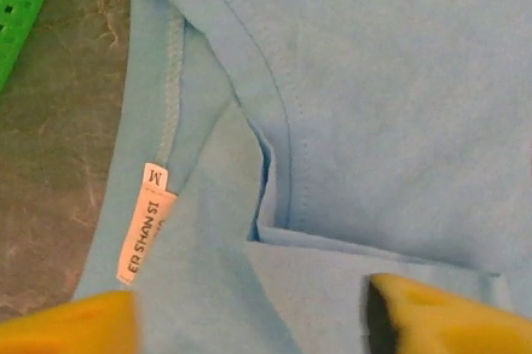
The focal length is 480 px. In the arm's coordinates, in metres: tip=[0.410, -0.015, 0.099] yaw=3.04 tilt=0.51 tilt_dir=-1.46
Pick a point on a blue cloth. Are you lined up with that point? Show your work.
Blue cloth: at (371, 51)
Going straight down, the gripper lands at: (278, 229)
Error right in the picture ≈ 0.036 m
Error up in the picture ≈ 0.064 m
Picture right, in the arm's axes = (cos(yaw), sin(yaw)) = (cos(3.04), sin(3.04)) = (-0.995, 0.101)
Picture up, in the arm's axes = (-sin(yaw), cos(yaw)) = (-0.101, -0.995)
Move = error right · picture right + error up · picture up = 0.036 · (-0.995, 0.101) + 0.064 · (-0.101, -0.995) = (-0.042, -0.060) m
Target = tip + move = (0.410, -0.015) + (-0.042, -0.060) = (0.368, -0.075) m
Distance to move = √((-0.042)² + (-0.060)²) = 0.073 m
Lined up (within 0.02 m)? 0.073 ≥ 0.02, so no
